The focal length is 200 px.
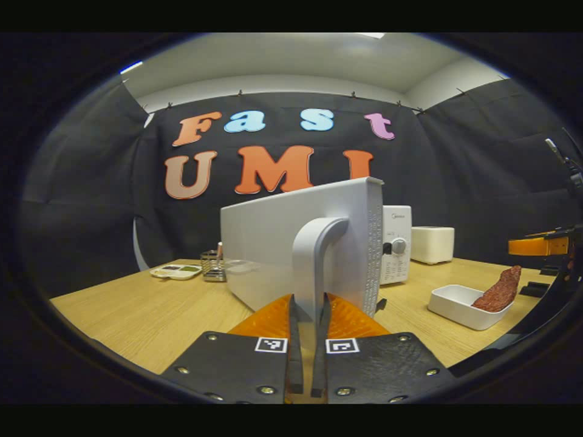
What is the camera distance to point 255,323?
9.5 cm

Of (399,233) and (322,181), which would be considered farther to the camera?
(322,181)

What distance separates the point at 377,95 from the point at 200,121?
4.723ft

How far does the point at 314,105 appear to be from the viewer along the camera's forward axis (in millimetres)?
969

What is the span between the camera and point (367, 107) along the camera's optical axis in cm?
92.1

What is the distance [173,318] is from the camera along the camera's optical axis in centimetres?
26.5

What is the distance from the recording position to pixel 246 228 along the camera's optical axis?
279 millimetres

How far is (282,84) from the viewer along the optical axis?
1.21 meters

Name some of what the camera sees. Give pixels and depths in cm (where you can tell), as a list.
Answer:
- small palette-like tray [176, 272]: 55.5 cm
- door handle [313, 255]: 11.6 cm
- wire holder [212, 267]
- dish [459, 302]
- meat [500, 291]

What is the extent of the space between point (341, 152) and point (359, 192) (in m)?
0.89

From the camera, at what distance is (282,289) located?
0.19 meters

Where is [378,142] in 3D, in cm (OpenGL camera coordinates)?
(46.3, 47.3, -89.8)

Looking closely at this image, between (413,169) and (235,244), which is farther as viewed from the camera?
(413,169)

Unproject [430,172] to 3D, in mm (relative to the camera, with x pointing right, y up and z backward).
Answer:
(783, 309, -869)

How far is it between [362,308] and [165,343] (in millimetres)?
280

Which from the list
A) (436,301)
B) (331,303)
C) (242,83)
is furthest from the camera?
(242,83)

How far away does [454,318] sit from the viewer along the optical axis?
177mm

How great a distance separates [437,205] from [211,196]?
3.913 feet
